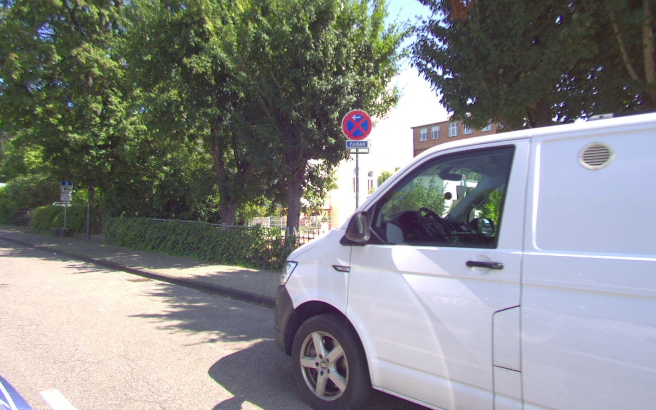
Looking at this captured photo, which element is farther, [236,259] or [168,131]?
[168,131]

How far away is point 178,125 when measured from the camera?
11037 millimetres

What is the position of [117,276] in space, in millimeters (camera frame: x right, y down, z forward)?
(-5854, 1926, 11093)

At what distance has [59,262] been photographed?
46.6ft

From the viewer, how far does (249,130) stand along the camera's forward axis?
11753 millimetres

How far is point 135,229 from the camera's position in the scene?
649 inches

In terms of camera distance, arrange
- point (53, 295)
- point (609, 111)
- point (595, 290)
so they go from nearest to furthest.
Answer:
point (595, 290)
point (609, 111)
point (53, 295)

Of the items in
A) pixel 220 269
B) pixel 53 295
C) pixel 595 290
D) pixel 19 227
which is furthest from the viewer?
pixel 19 227

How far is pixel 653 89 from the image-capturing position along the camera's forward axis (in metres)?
4.68

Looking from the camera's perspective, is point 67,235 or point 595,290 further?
point 67,235

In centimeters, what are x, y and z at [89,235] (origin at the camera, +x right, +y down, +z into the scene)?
(-1043, 127, 1739)

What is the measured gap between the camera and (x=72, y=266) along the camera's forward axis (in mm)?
13363

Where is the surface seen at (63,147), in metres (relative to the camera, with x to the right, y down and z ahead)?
(-9.61, -2.04, 14.34)

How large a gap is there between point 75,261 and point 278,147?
973cm

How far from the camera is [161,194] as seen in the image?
17016 mm

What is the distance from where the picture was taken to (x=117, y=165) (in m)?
15.1

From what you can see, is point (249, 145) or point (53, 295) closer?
point (53, 295)

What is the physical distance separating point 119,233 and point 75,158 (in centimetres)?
322

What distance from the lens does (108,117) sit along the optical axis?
16.2 meters

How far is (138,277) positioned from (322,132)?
6349 mm

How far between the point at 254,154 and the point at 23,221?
2225cm

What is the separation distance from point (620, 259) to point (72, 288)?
11115 mm

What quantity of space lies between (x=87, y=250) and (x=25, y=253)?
288 centimetres
